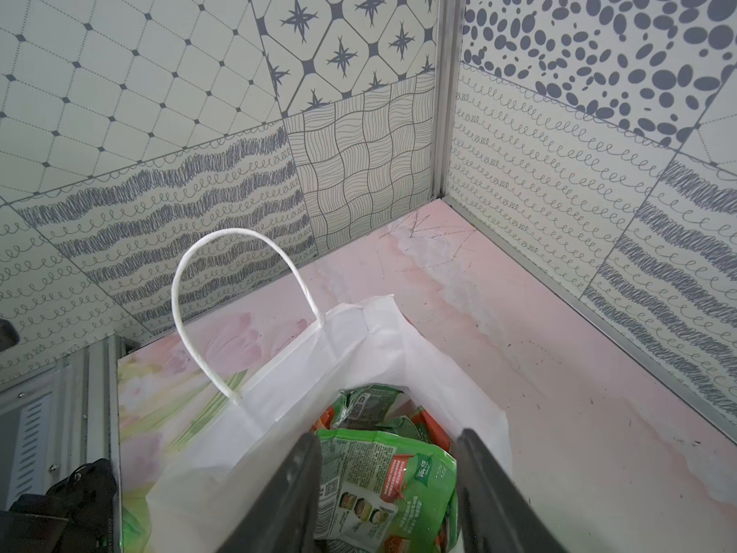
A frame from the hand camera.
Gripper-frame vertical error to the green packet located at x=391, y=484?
8.8 inches down
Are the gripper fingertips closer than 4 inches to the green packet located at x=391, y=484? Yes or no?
No
